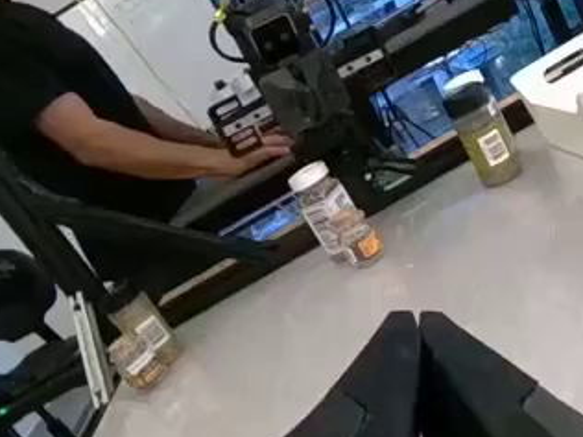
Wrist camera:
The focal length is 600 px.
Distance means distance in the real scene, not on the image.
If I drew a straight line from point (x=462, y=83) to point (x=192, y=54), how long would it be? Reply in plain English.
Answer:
It's about 2.992 meters.
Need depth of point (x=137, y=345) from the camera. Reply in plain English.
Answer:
That's 0.668 meters.
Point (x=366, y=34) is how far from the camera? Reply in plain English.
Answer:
Approximately 1.067 meters.
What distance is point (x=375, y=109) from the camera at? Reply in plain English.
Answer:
1.026 meters or so.
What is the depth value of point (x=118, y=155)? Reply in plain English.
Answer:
About 0.989 meters from the camera.
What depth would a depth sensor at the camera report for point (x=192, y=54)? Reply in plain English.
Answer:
I'd say 3.439 meters.
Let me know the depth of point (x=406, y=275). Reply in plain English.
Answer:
I'd estimate 0.561 meters.
